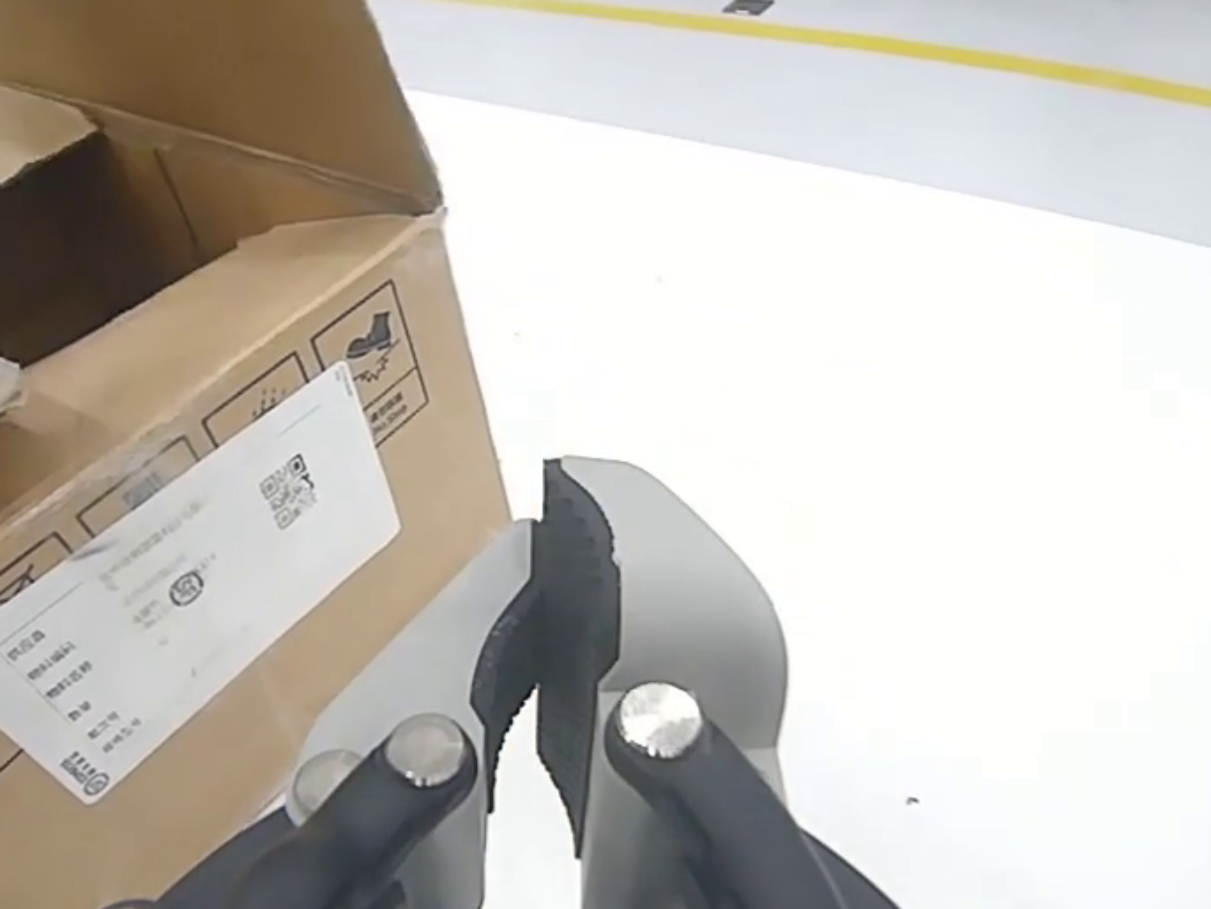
1. What is the longest dimension of the white label at (133, 634)? Use cm.
close to 12.6 cm
2. Camera-to-white label at (133, 634) range? Use cm.
The white label at (133, 634) sits about 23.1 cm away.
